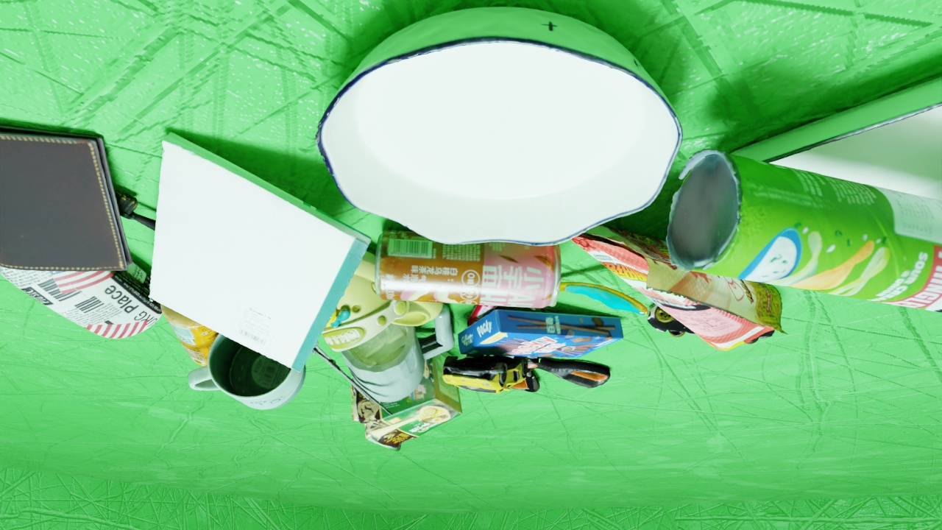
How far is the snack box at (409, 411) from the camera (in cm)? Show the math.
Endpoints: (362, 423), (457, 388)
Physical size ≈ 12.6 cm
Size in the image = √((457 - 362)² + (423 - 388)²) = 101 px
Focal length ≈ 680 px
Depth = focal length × physical size / size in the image = 680 × 12.6 / 101 = 84.8 cm
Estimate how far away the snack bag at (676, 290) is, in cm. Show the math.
Endpoints: (572, 240), (780, 323)
Physical size ≈ 17.6 cm
Size in the image = √((780 - 572)² + (323 - 240)²) = 224 px
Depth = focal length × physical size / size in the image = 680 × 17.6 / 224 = 53.4 cm
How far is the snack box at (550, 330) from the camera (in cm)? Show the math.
Endpoints: (462, 331), (621, 339)
Physical size ≈ 16.9 cm
Size in the image = √((621 - 462)² + (339 - 331)²) = 159 px
Depth = focal length × physical size / size in the image = 680 × 16.9 / 159 = 72.3 cm
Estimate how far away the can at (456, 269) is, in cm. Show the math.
Endpoints: (375, 263), (560, 276)
Physical size ≈ 15.2 cm
Size in the image = √((560 - 375)² + (276 - 263)²) = 185 px
Depth = focal length × physical size / size in the image = 680 × 15.2 / 185 = 55.9 cm
